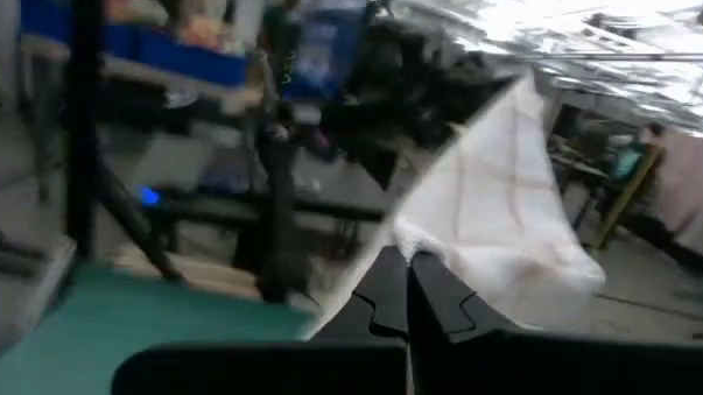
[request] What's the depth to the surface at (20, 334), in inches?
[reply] 23.7 in
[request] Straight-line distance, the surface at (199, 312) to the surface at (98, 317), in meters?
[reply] 0.165 m
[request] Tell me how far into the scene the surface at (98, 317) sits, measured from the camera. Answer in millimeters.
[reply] 668 mm
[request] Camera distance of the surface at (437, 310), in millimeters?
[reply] 68 mm
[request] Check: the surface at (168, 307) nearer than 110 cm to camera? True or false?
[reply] true
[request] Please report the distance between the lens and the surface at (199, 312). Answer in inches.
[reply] 28.9 in
